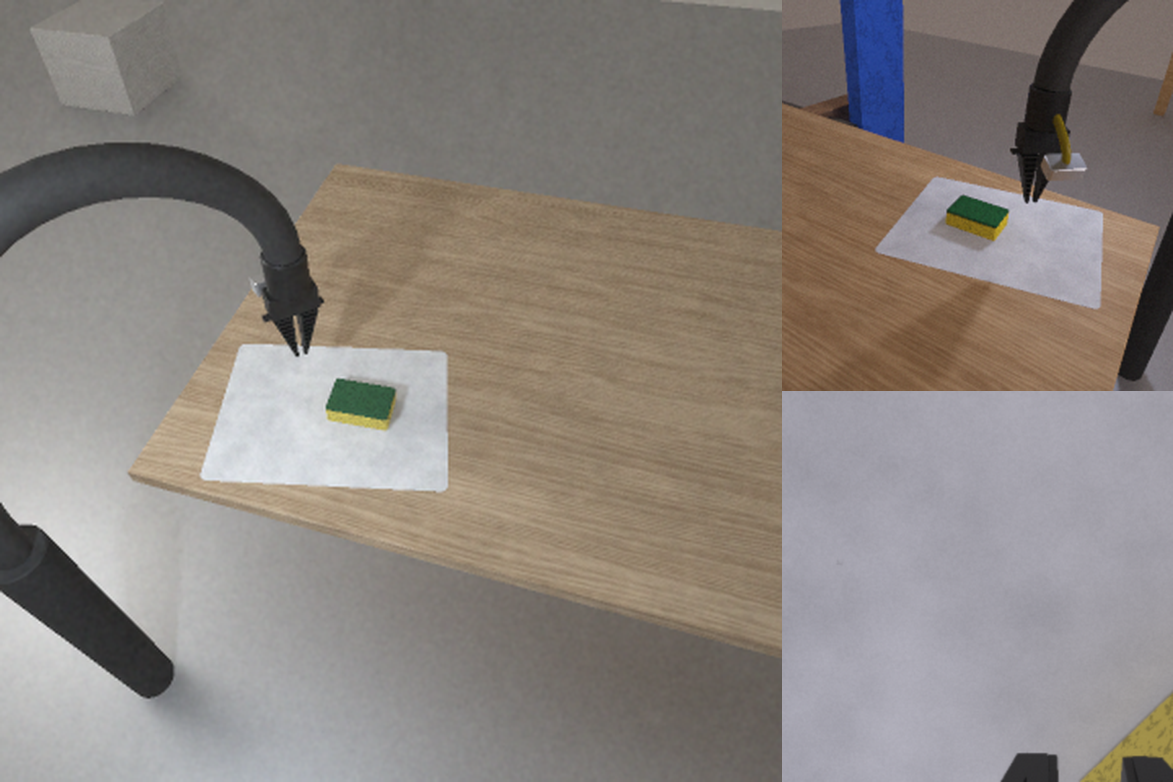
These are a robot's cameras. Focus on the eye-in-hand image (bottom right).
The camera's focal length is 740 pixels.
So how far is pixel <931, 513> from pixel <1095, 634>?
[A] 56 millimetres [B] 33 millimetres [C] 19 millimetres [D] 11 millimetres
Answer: [A] 56 millimetres
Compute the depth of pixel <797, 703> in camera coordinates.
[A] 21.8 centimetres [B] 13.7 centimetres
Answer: [A] 21.8 centimetres
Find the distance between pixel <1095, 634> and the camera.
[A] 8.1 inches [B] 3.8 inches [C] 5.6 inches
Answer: [A] 8.1 inches
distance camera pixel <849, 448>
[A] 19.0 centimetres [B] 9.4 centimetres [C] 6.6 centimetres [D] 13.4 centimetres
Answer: [A] 19.0 centimetres
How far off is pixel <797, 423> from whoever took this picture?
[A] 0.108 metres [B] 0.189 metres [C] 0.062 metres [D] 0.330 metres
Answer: [B] 0.189 metres
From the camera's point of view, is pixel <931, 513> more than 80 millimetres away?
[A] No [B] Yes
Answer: [B] Yes
